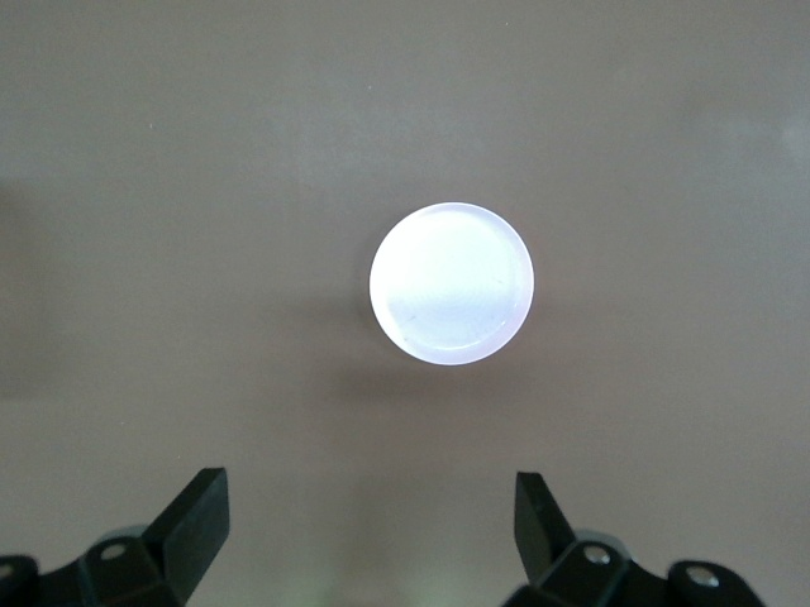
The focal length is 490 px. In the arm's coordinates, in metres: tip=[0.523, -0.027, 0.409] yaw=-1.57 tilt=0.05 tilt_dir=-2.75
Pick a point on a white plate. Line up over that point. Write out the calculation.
White plate: pixel (452, 283)
Going straight down, the gripper lands at: (388, 300)
Gap right in the image: about 0.074 m
Gap up in the image: about 0.018 m
Image right, in the arm's axes = (cos(yaw), sin(yaw)) = (cos(-1.57), sin(-1.57)) = (0.001, -1.000)
Image up, in the arm's axes = (-sin(yaw), cos(yaw)) = (1.000, 0.001)
Move = gap right * image right + gap up * image up = 0.074 * (0.001, -1.000) + 0.018 * (1.000, 0.001) = (0.018, -0.074) m
New position = tip + move = (0.523, -0.027) + (0.018, -0.074) = (0.541, -0.101) m
Length of the move = sqrt(0.018^2 + (-0.074)^2) = 0.076 m
Lined up to begin with (within 0.02 m)? 0.076 >= 0.02, so no
